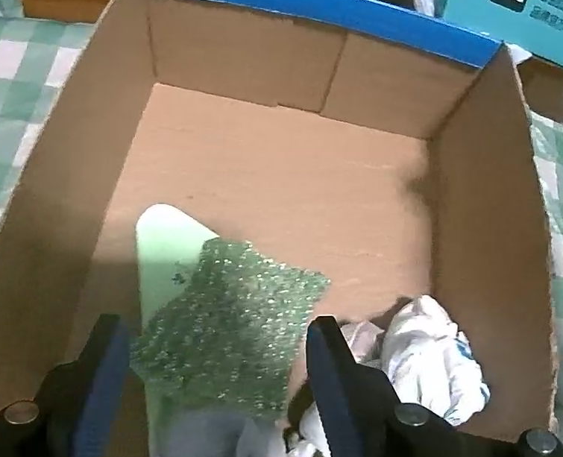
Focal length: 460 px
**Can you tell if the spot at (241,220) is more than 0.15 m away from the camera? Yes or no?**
Yes

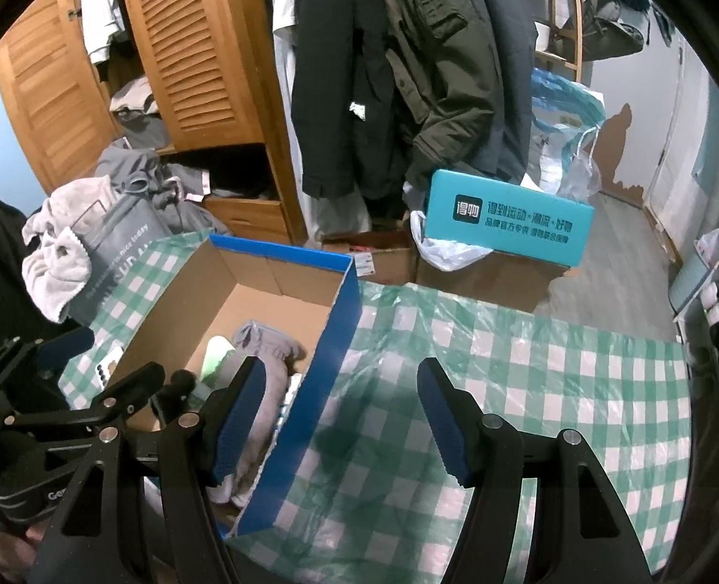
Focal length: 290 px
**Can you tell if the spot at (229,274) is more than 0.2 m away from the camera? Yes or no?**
Yes

